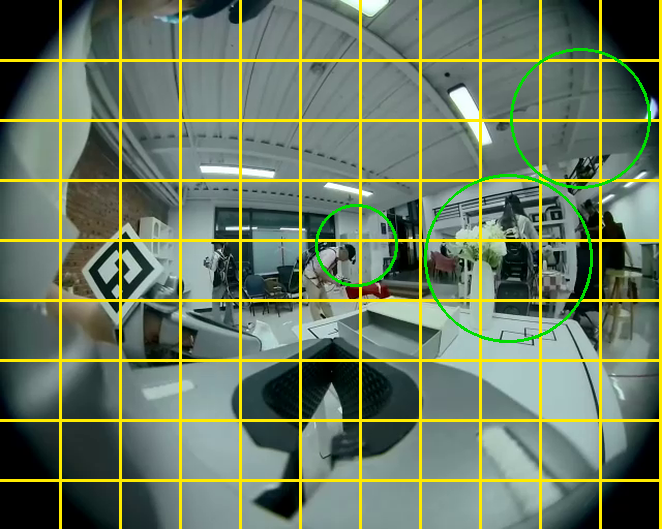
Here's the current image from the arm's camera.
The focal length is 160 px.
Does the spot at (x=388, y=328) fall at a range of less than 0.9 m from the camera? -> Yes.
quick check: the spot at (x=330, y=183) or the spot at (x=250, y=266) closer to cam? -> The spot at (x=330, y=183).
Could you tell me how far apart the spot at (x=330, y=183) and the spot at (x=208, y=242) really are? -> 3.07 m.
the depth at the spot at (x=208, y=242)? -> 3.08 m.
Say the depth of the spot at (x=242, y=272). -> 3.57 m.
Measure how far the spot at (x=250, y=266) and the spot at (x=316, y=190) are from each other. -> 2.53 m.
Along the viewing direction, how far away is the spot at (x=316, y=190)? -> 3.72 m.
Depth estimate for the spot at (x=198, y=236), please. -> 2.95 m.
